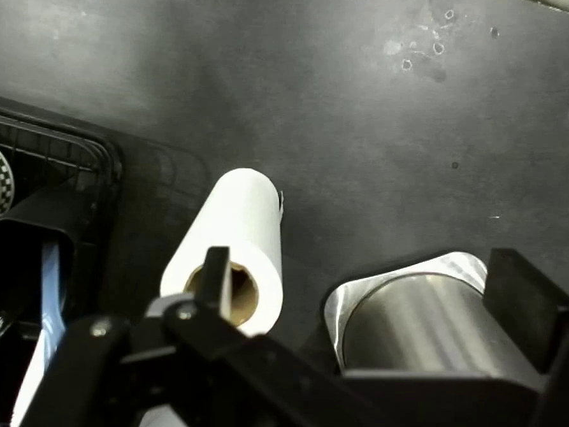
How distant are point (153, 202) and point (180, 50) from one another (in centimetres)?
14.2

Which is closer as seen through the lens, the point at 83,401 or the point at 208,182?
the point at 83,401

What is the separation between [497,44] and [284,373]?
1.362 ft

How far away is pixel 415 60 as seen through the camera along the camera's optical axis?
41.5 centimetres

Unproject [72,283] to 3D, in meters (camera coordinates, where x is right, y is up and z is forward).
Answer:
(-0.142, -0.047, 0.310)

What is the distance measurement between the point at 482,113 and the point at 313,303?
0.789 feet

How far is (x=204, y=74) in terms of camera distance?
1.362 feet

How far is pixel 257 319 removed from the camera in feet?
0.816

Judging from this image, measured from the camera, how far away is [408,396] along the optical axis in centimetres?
9.0

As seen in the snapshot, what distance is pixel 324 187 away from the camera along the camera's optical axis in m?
0.444

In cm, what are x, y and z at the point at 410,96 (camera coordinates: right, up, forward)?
(11.3, 10.5, 42.3)

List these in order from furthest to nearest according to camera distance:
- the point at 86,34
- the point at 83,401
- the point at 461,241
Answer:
the point at 461,241 → the point at 86,34 → the point at 83,401

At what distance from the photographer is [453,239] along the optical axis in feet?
1.507

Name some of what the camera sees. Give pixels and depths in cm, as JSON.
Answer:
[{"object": "roll", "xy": [241, 218], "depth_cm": 27.7}]

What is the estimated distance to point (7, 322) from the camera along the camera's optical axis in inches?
12.37

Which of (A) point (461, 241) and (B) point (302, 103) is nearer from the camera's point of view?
(B) point (302, 103)

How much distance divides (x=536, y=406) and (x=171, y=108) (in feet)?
1.295

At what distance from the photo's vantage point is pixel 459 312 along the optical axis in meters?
0.407
